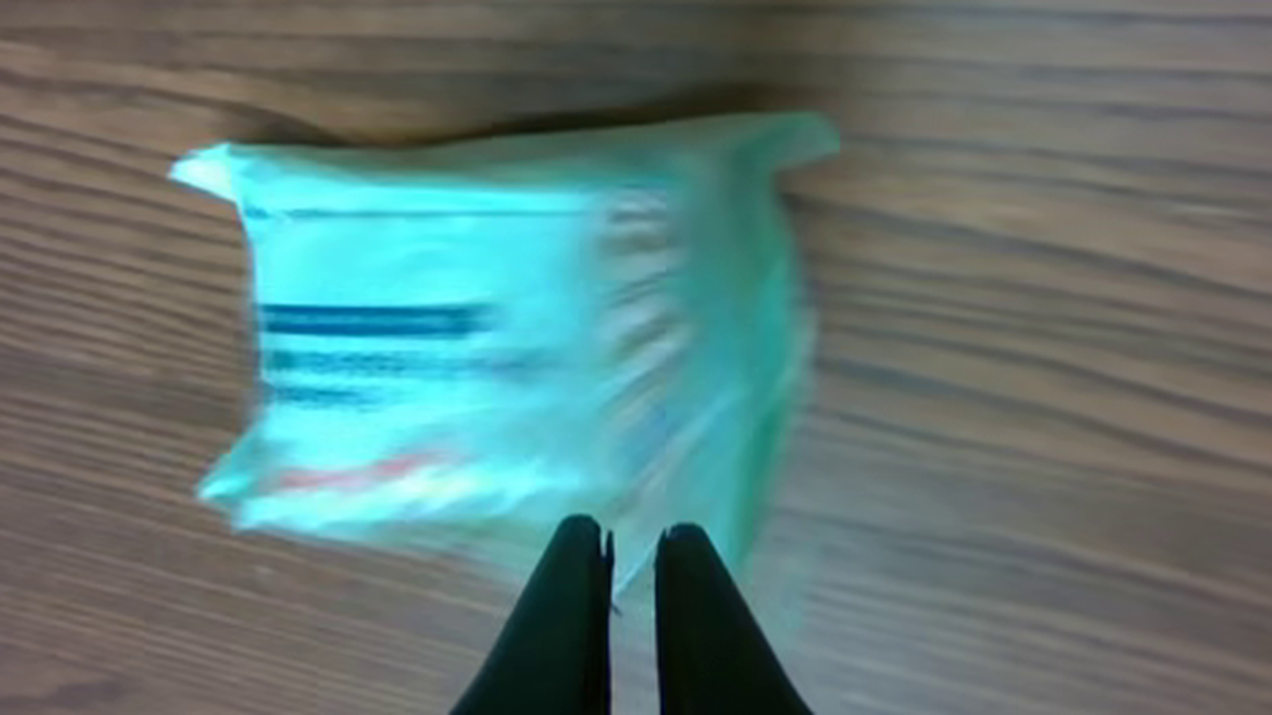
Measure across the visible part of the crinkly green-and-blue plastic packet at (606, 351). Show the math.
Real size ≈ 10.4 cm
Opposite edges: (262, 372), (808, 340)
Size in the image = sqrt((808 - 262)^2 + (372 - 340)^2) = 547 px
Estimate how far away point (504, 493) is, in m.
0.161
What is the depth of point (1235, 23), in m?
0.146
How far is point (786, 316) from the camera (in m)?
0.169
